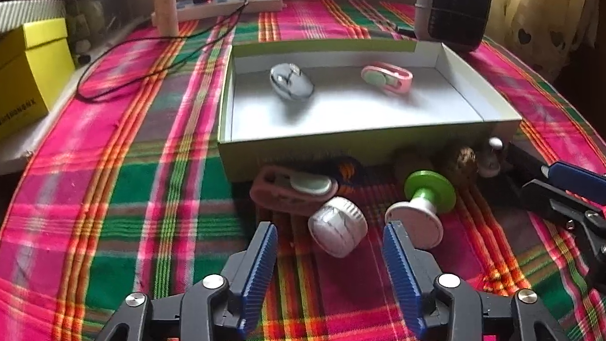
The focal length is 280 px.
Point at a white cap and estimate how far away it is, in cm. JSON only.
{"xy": [338, 226], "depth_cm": 13.0}
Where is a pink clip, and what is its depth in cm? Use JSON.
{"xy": [385, 77], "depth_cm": 25.7}
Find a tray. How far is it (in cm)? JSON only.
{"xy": [482, 97], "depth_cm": 24.3}
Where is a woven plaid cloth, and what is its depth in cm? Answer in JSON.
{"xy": [106, 211], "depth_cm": 14.2}
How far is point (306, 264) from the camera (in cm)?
13.8
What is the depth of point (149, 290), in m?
0.113
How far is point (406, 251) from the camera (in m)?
0.090
